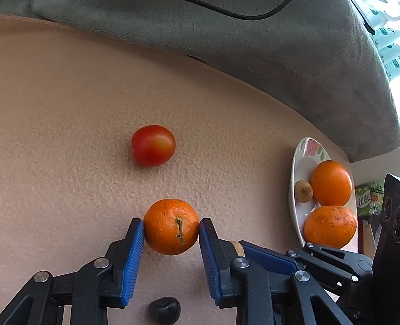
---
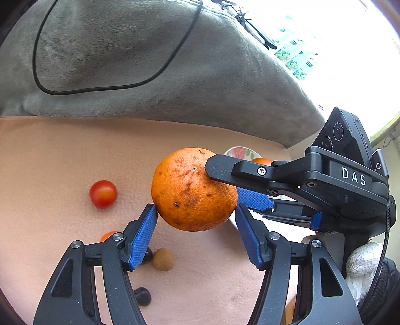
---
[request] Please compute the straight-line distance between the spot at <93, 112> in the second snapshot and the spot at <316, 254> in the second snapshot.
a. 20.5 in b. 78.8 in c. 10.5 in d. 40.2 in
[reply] c
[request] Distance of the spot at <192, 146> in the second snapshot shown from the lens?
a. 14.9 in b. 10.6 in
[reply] b
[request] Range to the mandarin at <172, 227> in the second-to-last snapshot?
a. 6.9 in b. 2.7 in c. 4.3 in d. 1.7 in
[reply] c
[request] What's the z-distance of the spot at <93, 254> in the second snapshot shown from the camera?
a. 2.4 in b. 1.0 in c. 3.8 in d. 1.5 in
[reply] a
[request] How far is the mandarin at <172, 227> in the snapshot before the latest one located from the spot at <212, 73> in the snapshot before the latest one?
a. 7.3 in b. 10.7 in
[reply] a
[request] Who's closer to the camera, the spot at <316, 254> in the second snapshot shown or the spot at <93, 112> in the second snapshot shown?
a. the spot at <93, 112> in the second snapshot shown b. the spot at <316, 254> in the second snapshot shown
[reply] b
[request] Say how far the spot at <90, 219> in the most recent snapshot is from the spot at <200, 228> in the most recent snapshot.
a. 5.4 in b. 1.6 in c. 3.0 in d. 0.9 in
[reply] a
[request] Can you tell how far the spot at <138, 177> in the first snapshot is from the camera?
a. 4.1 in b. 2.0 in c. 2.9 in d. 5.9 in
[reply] d
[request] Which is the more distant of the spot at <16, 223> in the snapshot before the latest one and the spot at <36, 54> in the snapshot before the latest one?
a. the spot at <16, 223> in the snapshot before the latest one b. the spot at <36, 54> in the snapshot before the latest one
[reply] b
